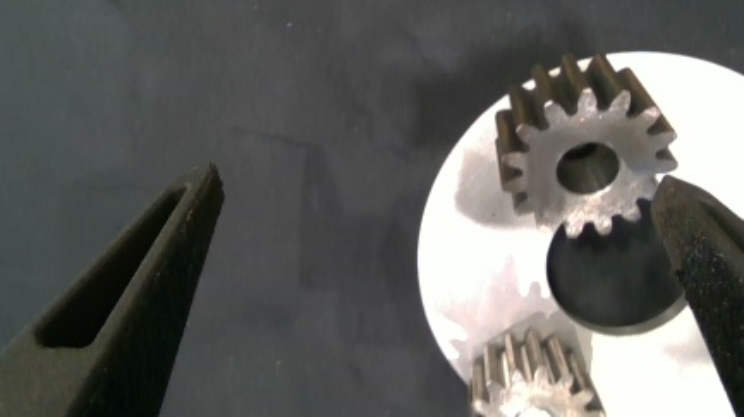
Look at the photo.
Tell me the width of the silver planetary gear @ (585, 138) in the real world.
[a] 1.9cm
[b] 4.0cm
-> b
